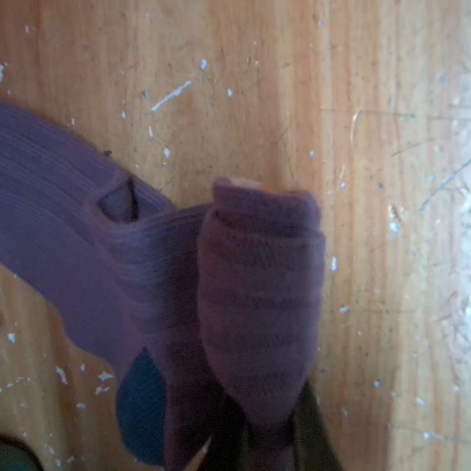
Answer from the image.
[request] tcp to the sock at (10, 175) along the approach axis, how far
In millimeters, please.
[reply] 68 mm
[request] Check: the sock at (10, 175) lies to the left of the end effector?
[reply] Yep
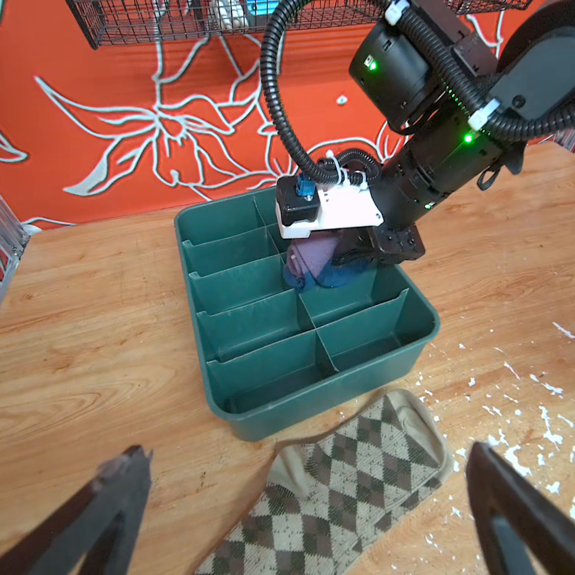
[request] tcp to the green compartment tray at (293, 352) along the approach axis, how far
In millimeters, please.
[reply] 219 mm
[request] Check: the argyle sock at (344, 484) lies to the left of the end effector?
[reply] Nope
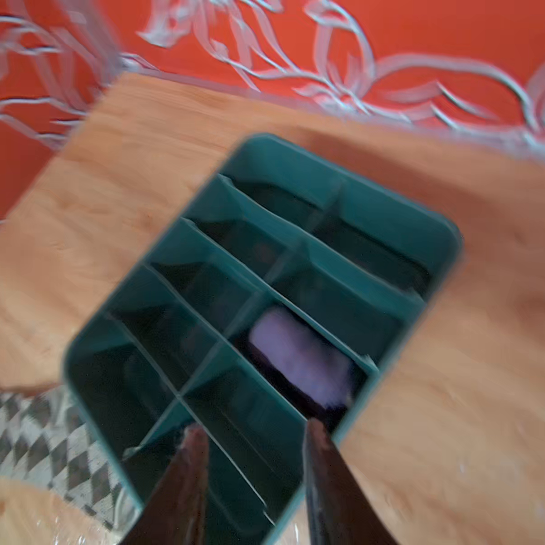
[request] tcp to the green divided tray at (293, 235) along the approach axis, how far
In millimeters, please.
[reply] 236 mm
[request] Check: the green divided tray lies to the left of the end effector?
[reply] Nope
